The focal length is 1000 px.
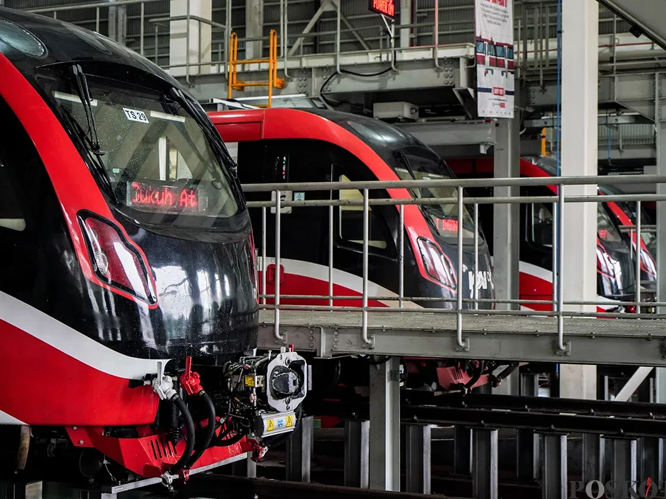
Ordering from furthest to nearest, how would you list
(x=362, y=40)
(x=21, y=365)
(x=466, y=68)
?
1. (x=362, y=40)
2. (x=466, y=68)
3. (x=21, y=365)

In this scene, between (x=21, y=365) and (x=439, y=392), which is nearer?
(x=21, y=365)

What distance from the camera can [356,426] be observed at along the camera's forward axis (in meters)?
8.28

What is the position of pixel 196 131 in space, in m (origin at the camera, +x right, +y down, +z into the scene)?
(-0.88, -0.76, 6.43)

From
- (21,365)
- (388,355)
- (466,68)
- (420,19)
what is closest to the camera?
(21,365)

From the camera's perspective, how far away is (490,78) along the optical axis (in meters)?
11.4

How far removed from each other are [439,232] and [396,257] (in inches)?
30.8

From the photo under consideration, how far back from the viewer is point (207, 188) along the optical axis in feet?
20.4

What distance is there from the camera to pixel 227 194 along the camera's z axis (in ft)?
20.9

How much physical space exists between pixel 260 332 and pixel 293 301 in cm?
199

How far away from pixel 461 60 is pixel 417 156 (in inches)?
99.7

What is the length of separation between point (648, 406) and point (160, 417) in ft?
18.1

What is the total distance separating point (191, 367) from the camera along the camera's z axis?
5.62 metres

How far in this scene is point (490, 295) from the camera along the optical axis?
32.8ft

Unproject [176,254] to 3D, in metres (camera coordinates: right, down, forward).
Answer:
(-0.87, 0.03, 5.52)

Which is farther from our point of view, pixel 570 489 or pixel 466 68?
pixel 466 68

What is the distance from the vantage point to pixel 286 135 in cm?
959

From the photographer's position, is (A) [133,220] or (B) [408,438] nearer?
(A) [133,220]

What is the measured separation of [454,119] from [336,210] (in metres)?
4.05

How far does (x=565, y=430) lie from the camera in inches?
324

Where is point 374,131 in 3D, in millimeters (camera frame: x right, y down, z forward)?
(412, -1165, 9835)

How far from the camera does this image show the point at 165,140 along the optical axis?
6088mm

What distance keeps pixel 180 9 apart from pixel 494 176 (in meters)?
5.84
